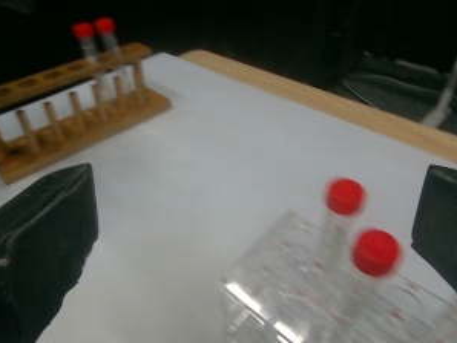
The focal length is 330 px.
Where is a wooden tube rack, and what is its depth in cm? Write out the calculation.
Position in the image: (19, 155)
Edges: (49, 69), (79, 149)
Span in pixels = √((79 − 49)² + (149 − 69)²) = 85 px
Actual span ≈ 10.6 cm
Depth = focal length × actual span / span in pixels = 330 × 10.6 / 85 = 41.2 cm
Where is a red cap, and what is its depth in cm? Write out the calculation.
Position in the image: (378, 250)
Edges: (366, 272), (386, 233)
Span in pixels = √((386 − 366)² + (272 − 233)²) = 44 px
Actual span ≈ 2.1 cm
Depth = focal length × actual span / span in pixels = 330 × 2.1 / 44 = 15.8 cm
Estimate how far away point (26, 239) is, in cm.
6.0
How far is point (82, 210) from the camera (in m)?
0.079
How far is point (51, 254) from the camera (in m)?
0.068
